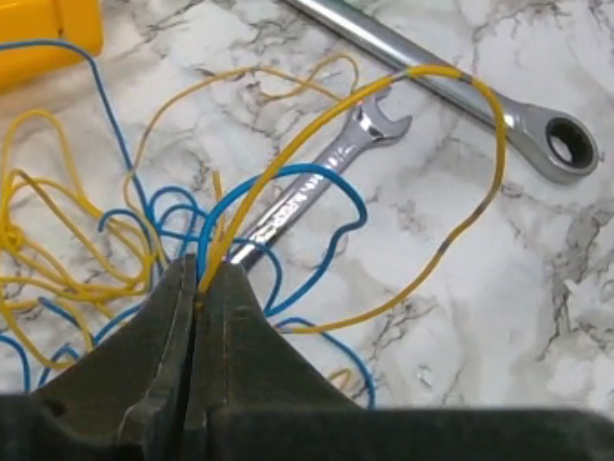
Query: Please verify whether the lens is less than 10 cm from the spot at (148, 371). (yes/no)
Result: yes
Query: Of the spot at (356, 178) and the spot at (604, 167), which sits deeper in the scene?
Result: the spot at (604, 167)
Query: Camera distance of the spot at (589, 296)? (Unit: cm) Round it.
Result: 34 cm
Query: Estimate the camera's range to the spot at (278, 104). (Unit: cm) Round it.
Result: 31 cm
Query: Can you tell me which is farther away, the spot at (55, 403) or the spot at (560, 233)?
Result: the spot at (560, 233)
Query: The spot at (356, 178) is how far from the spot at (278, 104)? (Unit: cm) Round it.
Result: 5 cm
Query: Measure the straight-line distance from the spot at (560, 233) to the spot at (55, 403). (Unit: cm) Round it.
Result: 31 cm
